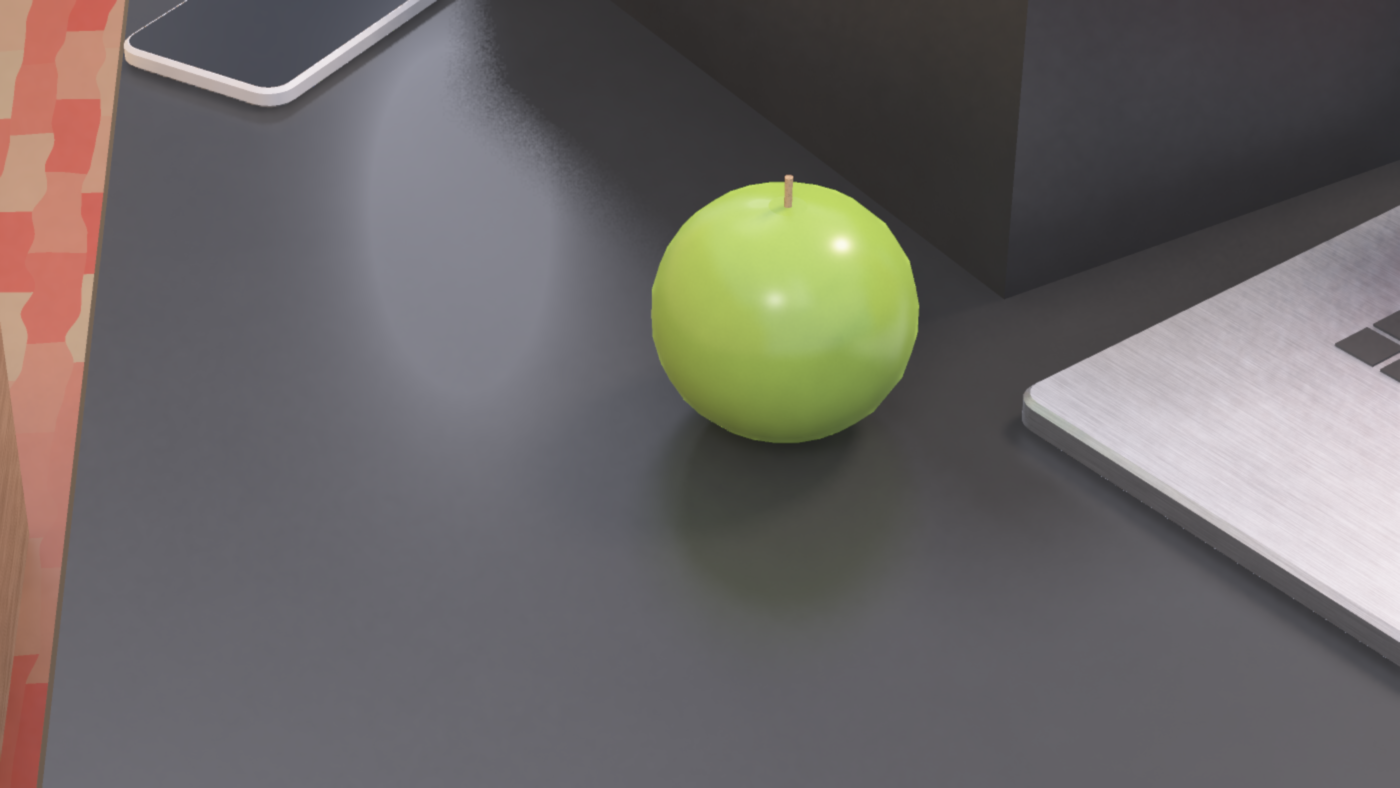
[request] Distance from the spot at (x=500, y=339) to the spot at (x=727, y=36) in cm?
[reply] 19.1 cm.
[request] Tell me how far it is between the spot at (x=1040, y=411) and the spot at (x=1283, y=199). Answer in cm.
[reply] 18.1 cm.
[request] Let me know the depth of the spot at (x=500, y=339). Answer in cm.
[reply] 102.7 cm.
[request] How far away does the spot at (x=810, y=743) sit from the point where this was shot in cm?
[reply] 86.1 cm.
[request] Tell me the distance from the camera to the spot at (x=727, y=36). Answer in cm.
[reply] 115.9 cm.
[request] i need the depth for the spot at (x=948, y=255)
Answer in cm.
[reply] 107.3 cm.
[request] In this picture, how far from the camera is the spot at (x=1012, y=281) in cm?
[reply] 104.9 cm.
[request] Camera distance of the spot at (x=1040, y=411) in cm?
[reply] 97.8 cm.
